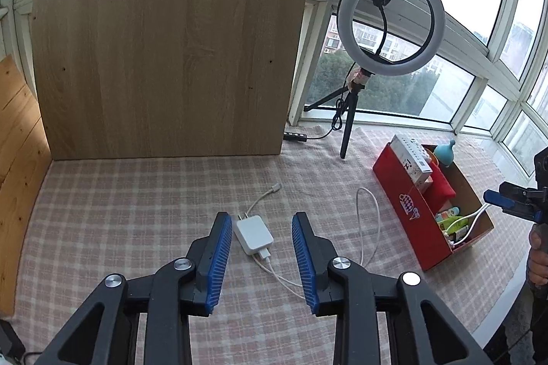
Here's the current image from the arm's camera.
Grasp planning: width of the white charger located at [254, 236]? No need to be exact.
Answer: Approximately 5 centimeters
